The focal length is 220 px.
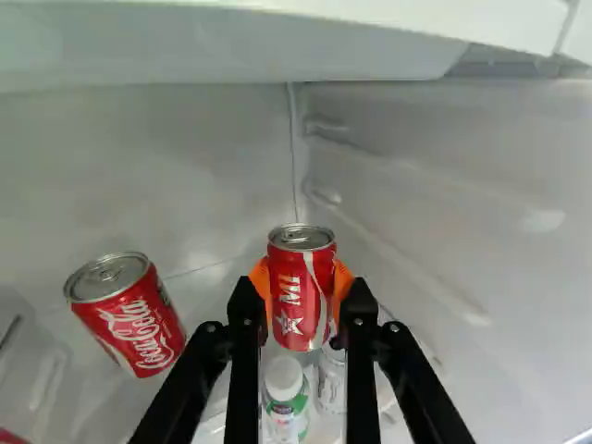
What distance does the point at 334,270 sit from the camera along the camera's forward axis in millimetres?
143

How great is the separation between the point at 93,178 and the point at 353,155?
28.4cm

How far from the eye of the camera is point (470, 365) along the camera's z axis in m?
0.181

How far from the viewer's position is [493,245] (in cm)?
14.2

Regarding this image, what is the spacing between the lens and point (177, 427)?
8.3 cm

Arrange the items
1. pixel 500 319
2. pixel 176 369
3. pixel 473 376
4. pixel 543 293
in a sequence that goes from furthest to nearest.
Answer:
pixel 473 376 > pixel 500 319 > pixel 543 293 > pixel 176 369

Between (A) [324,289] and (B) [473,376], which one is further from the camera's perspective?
(B) [473,376]

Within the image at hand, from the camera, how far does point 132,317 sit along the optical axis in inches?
6.33

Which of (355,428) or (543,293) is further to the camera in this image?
(543,293)

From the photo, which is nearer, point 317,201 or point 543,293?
point 543,293

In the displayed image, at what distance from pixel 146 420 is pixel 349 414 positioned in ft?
0.248

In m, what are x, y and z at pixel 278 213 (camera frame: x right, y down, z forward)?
(-0.042, -0.029, 0.357)

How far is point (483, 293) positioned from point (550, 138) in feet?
0.342

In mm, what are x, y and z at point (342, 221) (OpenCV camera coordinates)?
(49, -13, 287)

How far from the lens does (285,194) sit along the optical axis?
349mm

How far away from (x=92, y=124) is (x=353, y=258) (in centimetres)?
32.0

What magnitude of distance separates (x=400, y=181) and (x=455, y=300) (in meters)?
0.107

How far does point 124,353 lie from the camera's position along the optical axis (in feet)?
0.559

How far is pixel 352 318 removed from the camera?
0.122 metres

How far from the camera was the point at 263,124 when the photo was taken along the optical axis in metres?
0.293

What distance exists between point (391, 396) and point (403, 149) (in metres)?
0.212

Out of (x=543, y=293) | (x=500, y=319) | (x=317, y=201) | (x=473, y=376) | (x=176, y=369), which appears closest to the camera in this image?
(x=176, y=369)

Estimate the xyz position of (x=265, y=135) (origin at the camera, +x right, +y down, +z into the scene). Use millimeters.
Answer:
(-53, -131, 300)
